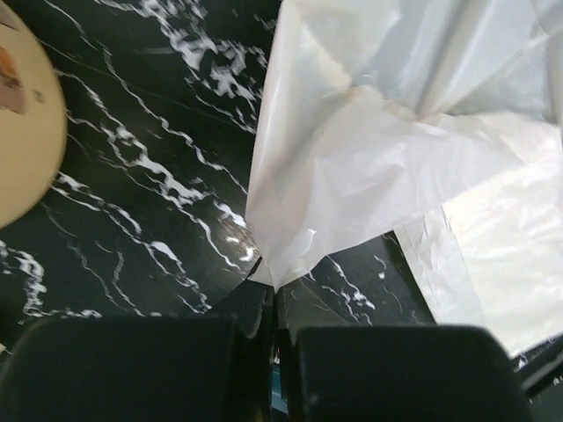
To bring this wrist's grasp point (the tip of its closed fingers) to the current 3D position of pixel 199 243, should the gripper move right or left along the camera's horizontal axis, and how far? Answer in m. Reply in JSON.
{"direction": "left", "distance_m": 0.076}

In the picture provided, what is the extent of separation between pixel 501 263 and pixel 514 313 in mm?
58

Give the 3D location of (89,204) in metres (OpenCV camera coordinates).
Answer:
(-0.174, -0.009, 0.306)

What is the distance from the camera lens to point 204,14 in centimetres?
27.5

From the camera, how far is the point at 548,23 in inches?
11.01

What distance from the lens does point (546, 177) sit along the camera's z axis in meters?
0.305

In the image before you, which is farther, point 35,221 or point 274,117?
point 35,221

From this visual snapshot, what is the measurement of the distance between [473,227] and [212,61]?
0.277m

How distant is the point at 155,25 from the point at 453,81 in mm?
249

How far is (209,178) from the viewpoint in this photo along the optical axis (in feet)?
1.006

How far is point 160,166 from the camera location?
30.2 centimetres

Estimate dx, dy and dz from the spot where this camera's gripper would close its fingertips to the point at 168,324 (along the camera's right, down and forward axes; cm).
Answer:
(-1.2, -0.6, -10.8)

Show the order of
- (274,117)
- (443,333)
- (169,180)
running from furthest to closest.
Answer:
(169,180)
(274,117)
(443,333)

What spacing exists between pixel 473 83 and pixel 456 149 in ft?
0.185

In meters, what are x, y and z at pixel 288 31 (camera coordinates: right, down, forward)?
(0.005, -0.140, 0.261)

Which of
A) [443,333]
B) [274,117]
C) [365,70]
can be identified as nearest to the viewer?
[443,333]

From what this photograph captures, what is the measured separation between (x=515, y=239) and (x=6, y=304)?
1.606ft

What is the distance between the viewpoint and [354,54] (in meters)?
0.275

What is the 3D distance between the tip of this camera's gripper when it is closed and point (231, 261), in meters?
0.185

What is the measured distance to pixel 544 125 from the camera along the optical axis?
0.295 m

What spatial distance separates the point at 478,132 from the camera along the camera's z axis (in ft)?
0.958

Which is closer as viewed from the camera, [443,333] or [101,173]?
[443,333]

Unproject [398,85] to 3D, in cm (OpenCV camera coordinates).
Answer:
(9.7, -10.8, 28.6)

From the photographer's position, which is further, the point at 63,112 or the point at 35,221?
the point at 35,221

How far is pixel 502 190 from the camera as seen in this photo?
1.008 ft

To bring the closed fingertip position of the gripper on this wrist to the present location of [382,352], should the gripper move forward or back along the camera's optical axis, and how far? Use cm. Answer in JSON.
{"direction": "back", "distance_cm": 11.3}

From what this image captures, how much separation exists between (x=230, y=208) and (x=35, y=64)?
179mm
